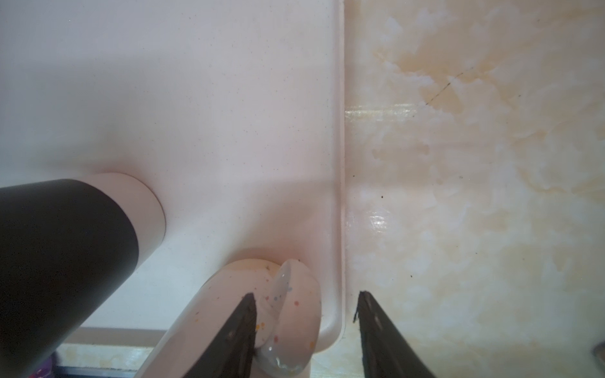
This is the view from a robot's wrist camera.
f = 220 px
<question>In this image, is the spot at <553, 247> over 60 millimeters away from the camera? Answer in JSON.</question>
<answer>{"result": true}</answer>
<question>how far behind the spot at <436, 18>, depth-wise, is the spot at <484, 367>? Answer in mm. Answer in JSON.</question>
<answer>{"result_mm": 67}</answer>
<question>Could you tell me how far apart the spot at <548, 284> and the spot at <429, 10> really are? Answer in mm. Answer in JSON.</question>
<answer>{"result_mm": 201}</answer>
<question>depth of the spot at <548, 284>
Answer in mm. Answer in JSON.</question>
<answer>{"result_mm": 162}</answer>
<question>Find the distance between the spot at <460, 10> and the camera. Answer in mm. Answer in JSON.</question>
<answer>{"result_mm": 120}</answer>
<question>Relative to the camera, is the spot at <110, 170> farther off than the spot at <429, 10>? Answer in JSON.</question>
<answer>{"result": true}</answer>
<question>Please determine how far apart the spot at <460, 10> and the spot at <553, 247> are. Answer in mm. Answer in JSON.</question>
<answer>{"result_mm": 165}</answer>
